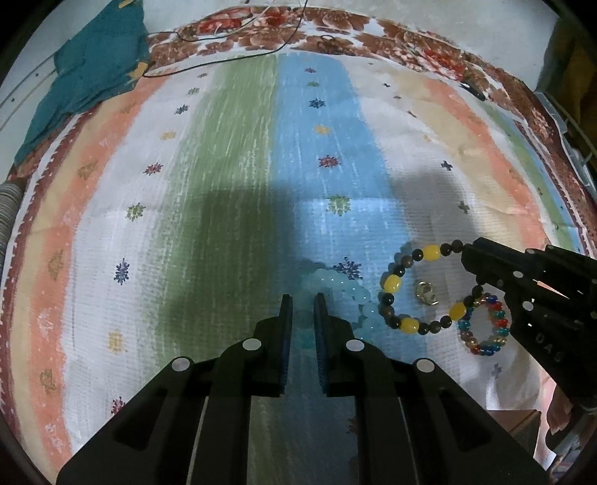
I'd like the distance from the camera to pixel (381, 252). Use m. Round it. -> The camera is 0.18 metres from pixel (381, 252).
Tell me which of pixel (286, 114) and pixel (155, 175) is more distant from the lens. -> Pixel (286, 114) sits farther back.
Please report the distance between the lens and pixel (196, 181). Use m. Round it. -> About 0.20 metres.
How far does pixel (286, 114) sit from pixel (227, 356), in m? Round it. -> Estimated: 0.27 metres.
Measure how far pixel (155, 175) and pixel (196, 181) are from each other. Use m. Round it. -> Looks like 0.05 metres.
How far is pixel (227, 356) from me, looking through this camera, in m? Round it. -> The camera is 0.07 metres from pixel (227, 356).
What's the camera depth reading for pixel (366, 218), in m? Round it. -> Around 0.19 metres.
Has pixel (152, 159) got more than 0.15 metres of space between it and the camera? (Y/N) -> Y
